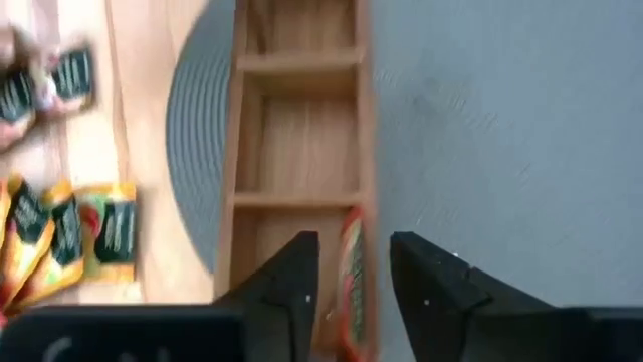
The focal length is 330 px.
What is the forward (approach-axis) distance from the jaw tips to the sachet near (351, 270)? 1.2 inches
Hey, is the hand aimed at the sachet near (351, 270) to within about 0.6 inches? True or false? False
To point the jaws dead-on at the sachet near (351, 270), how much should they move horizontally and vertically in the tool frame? Right by 0.1 inches and down by 1.3 inches
